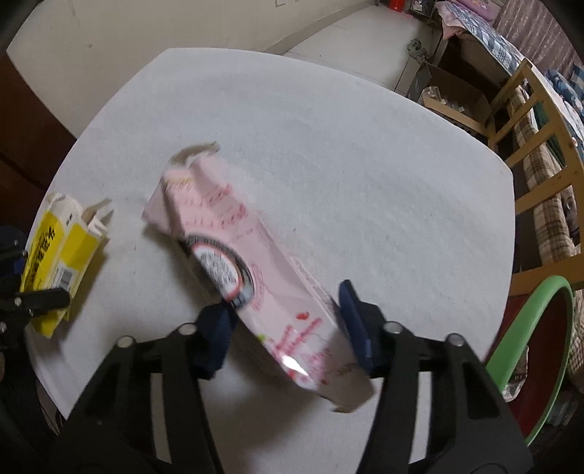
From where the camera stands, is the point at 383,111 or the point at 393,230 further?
the point at 383,111

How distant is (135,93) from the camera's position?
21.1cm

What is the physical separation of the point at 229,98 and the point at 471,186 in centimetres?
25.3

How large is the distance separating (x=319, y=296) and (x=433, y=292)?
0.324 feet

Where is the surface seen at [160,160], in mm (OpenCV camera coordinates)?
(-117, -62, 172)

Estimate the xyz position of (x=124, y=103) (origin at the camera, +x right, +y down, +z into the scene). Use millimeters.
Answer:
(-226, -171, 207)

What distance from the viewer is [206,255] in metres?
0.098

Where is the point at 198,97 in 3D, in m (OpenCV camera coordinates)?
(-0.099, -0.140, 0.195)

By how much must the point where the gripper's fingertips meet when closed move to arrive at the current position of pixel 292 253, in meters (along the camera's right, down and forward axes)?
(0.000, -0.021, 0.018)

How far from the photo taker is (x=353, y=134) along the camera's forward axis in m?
0.175

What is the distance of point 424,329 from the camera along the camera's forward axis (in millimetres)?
128

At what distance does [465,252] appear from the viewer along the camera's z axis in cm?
14.3

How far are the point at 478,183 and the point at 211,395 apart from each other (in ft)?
0.957

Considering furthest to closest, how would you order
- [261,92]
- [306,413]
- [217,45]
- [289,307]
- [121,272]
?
[217,45] → [261,92] → [121,272] → [306,413] → [289,307]

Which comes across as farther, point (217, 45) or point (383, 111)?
point (217, 45)

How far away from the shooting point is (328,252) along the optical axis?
5.77 inches

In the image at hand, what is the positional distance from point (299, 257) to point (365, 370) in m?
0.088

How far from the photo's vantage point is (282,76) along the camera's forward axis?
0.201 m

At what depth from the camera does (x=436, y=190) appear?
0.159m

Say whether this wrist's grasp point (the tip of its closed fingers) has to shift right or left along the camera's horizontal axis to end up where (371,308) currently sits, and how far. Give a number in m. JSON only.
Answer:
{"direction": "right", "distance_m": 0.034}

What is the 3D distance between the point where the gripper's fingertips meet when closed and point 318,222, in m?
0.051

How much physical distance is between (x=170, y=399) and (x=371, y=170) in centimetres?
18.2

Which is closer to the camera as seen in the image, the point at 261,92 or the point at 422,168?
the point at 422,168

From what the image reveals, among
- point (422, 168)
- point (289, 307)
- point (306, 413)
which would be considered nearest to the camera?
point (289, 307)

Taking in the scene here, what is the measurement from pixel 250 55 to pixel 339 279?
276 mm

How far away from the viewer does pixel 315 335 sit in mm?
89

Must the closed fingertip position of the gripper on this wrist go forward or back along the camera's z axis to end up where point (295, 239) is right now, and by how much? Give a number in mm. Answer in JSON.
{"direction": "forward", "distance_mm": 20}
